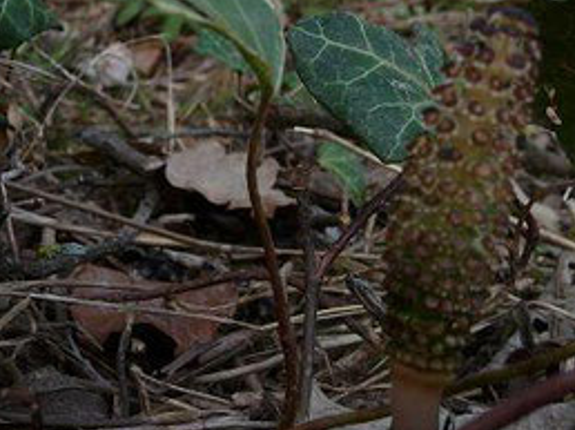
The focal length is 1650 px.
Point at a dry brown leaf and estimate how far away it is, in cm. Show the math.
Position in the image: (154, 313)
Edge pixels: (72, 295), (230, 315)
Span in pixels = sqrt((230 - 72)^2 + (315 - 295)^2) = 159 px
Real span ≈ 3.2 cm
Distance = focal length * real span / span in pixels = 1650 * 3.2 / 159 = 33.2 cm
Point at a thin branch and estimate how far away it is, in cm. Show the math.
Position in the image: (273, 264)
Edge pixels: (264, 94), (290, 424)
Span in pixels = sqrt((290 - 264)^2 + (424 - 94)^2) = 331 px
Real span ≈ 5.3 cm
Distance = focal length * real span / span in pixels = 1650 * 5.3 / 331 = 26.4 cm
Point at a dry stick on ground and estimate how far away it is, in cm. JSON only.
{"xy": [382, 411], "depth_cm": 26.4}
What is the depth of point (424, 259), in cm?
23.2
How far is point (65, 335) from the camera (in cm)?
31.4
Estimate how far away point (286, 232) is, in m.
0.393
